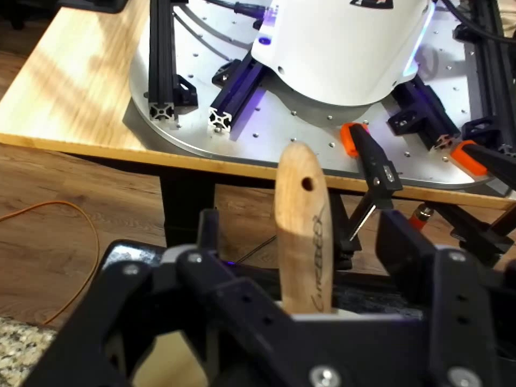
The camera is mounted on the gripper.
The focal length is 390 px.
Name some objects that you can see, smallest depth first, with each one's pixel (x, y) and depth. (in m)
1. black orange clamp: [381, 178]; 0.346 m
2. black orange clamp: [345, 246]; 0.425 m
3. round metal plate: [208, 36]; 0.491 m

